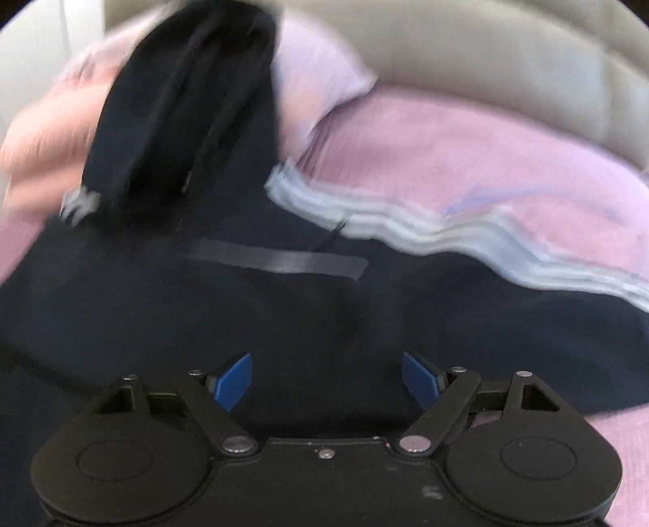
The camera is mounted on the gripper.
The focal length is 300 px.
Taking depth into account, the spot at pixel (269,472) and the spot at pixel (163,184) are 30.3 cm apart.
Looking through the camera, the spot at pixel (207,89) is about 26.1 cm away.
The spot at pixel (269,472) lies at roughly 4.8 cm from the camera.
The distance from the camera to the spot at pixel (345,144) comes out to 40.8 cm.
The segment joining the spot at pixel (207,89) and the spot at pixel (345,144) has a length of 21.5 cm.
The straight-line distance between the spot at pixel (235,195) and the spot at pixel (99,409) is 26.5 cm.
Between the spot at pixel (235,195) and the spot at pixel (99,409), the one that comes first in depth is the spot at pixel (99,409).
